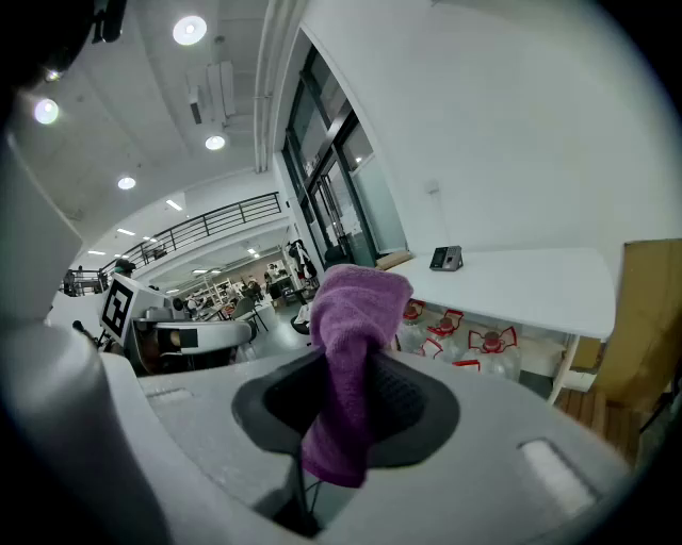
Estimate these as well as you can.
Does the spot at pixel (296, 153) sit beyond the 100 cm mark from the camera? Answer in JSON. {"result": true}
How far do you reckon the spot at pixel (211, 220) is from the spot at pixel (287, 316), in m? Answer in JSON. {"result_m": 3.926}
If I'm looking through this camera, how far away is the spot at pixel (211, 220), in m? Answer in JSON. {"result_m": 4.112}
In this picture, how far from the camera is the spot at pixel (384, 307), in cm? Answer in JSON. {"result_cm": 10.8}
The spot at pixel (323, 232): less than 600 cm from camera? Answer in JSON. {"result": true}
